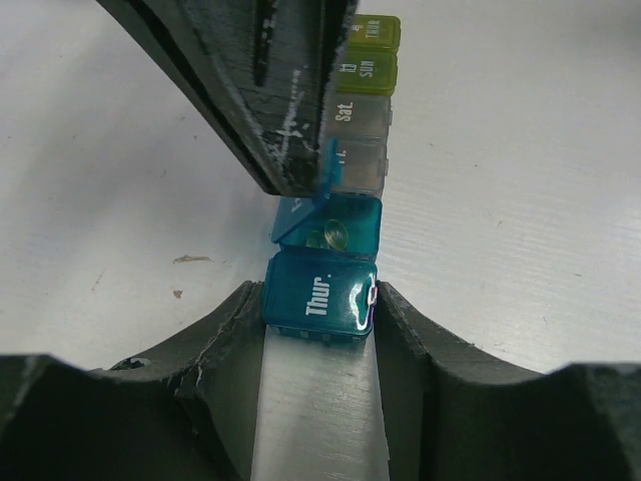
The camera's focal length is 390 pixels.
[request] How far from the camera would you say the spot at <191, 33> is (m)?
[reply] 0.085
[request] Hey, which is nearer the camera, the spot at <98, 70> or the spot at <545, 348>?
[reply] spot at <545, 348>
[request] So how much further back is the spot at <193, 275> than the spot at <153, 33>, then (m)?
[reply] 0.073
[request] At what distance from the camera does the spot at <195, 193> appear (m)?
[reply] 0.187
